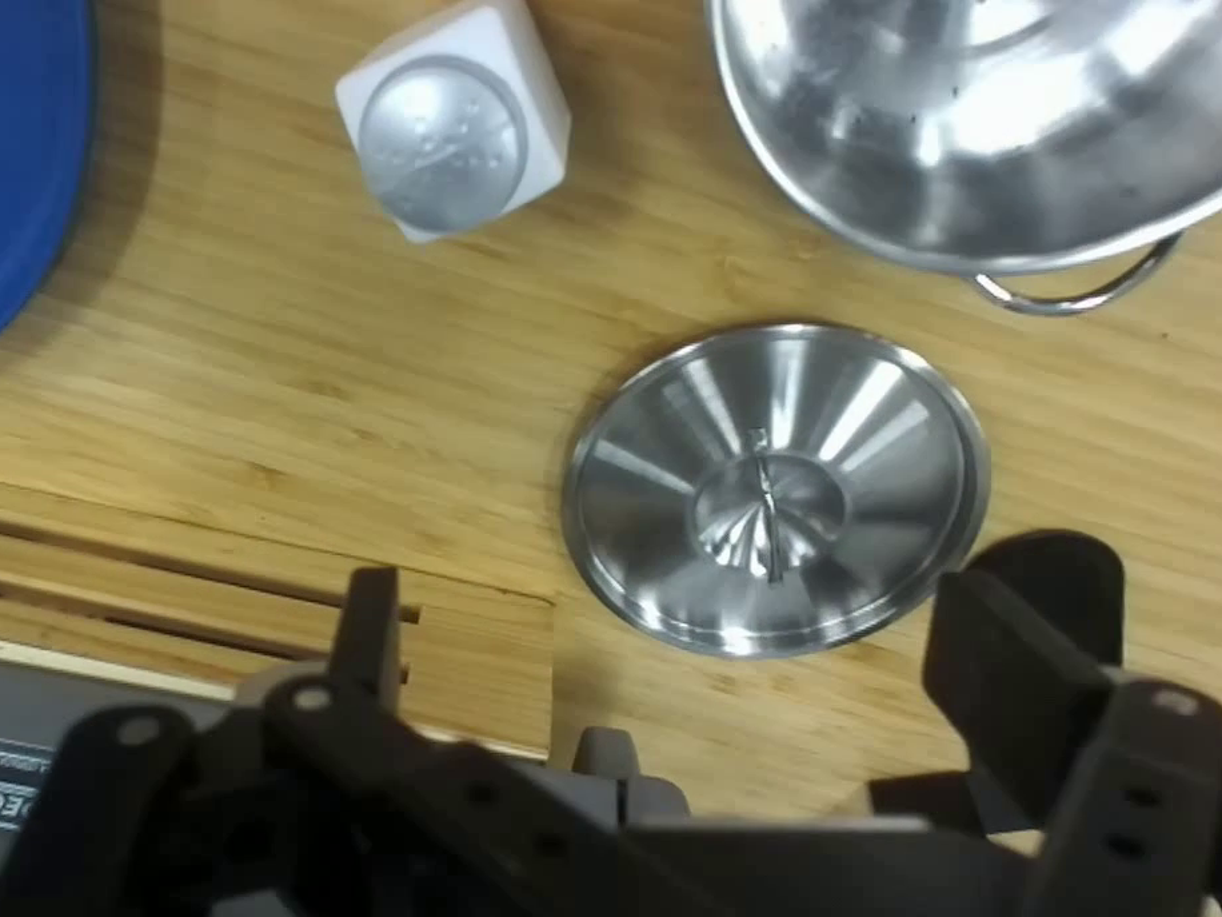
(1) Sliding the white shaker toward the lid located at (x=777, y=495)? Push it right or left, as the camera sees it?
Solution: Right
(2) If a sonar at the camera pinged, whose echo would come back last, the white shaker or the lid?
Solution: The lid
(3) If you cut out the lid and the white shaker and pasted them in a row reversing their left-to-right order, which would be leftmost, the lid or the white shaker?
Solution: The lid
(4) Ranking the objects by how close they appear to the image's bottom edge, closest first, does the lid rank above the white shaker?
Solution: Yes
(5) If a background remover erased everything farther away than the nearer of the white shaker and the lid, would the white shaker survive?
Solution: Yes
